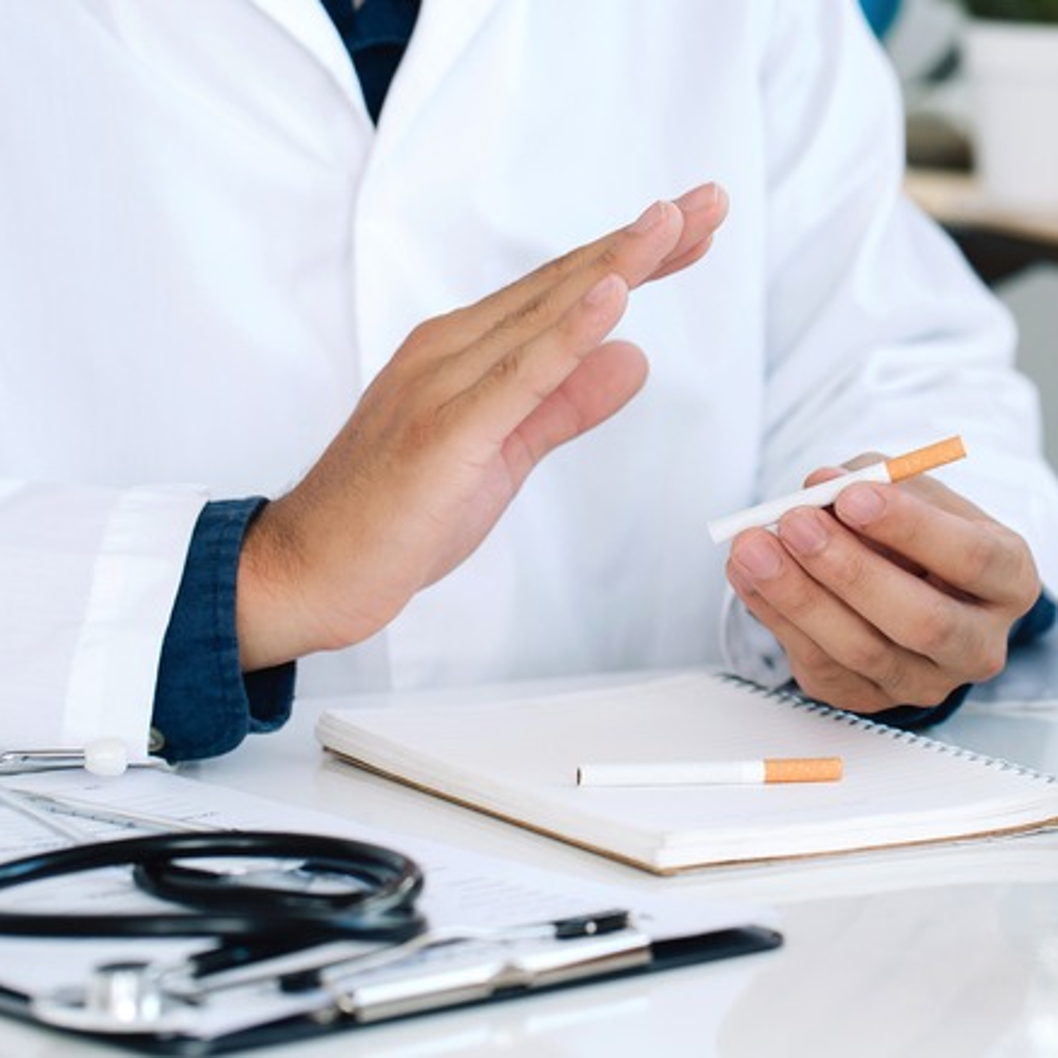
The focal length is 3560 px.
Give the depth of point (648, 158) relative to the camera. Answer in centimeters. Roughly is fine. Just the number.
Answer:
162
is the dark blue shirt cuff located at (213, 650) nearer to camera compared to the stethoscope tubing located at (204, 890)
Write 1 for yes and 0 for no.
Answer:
0
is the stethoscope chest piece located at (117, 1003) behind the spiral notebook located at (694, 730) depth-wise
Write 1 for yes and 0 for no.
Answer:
0
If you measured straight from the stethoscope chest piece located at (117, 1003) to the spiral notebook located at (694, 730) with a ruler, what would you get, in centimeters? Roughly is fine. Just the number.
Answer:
35
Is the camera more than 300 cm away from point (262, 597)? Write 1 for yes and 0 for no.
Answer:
0
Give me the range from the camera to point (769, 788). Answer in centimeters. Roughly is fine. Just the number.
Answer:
118
